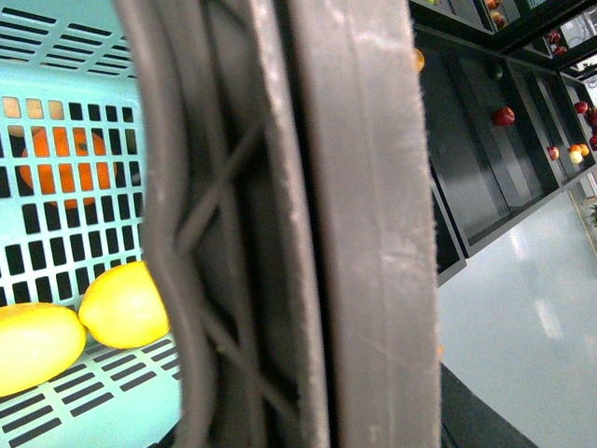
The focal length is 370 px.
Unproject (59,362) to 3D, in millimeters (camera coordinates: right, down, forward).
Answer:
(-162, 90, 249)

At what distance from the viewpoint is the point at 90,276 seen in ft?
0.93

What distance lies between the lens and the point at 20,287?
0.27 meters

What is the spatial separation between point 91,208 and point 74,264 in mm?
47

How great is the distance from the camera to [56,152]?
0.28 meters

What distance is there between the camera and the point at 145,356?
284 mm

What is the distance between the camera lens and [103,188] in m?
0.30

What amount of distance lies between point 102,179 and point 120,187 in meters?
0.02

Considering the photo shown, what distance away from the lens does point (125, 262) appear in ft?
1.02

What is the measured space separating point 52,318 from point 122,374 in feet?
0.20

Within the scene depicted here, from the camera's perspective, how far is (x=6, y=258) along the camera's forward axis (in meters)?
0.25

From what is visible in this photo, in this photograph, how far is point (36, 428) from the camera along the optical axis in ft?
0.75

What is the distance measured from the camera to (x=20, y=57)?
0.776 ft

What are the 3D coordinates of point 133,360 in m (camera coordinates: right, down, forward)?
(-0.124, 0.100, 0.278)

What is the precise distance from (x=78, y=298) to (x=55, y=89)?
0.16 metres

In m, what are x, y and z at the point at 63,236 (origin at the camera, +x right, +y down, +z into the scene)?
(-0.181, 0.006, 0.285)

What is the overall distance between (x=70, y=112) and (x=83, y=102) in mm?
13

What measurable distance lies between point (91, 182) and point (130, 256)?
67 mm
